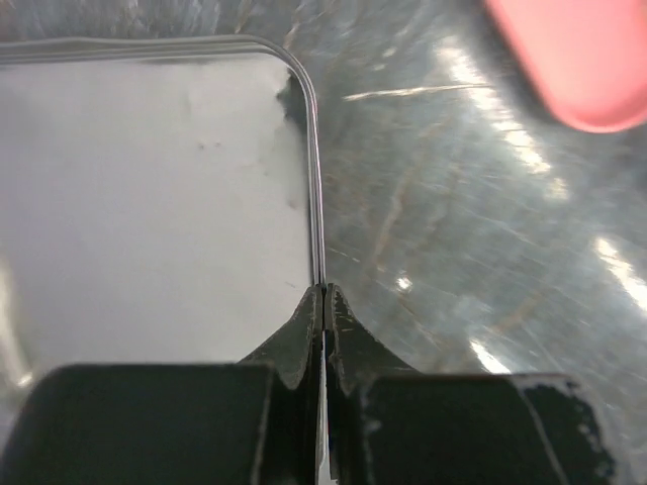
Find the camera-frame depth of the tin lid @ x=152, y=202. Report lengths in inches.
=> 7.5 in or so.
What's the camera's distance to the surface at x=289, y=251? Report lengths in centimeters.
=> It's roughly 20.3 cm from the lens.
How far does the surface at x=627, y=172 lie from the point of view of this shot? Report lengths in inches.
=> Somewhere near 7.8 in.
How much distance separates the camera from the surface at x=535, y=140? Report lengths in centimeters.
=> Maybe 19.1 cm.
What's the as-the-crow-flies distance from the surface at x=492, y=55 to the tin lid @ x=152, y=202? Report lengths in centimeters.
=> I'd say 17.2 cm.
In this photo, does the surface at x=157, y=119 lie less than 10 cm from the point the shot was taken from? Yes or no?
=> no
